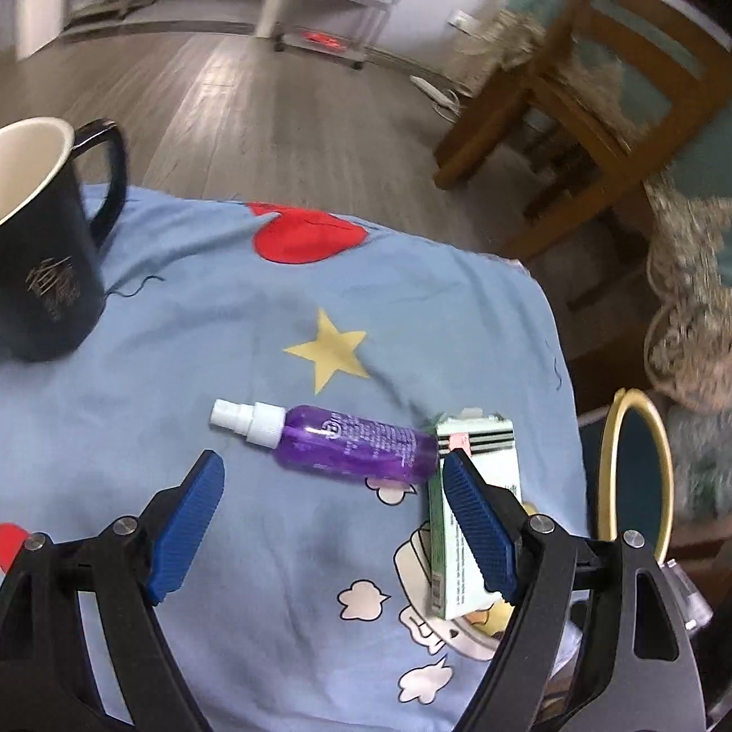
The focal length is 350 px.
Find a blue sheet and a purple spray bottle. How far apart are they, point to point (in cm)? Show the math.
Blue sheet: at (292, 624), depth ≈ 15.4 cm
Purple spray bottle: at (304, 436), depth ≈ 17.3 cm
Gap across the image ≈ 10.9 cm
Depth gap = 17.3 - 15.4 = 1.9 cm
Straight-line distance = √(gap across the image² + depth gap²) = √(10.9² + 1.9²) = 11.1 cm
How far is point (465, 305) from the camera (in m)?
0.275
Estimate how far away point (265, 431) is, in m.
0.173
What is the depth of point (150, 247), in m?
0.187
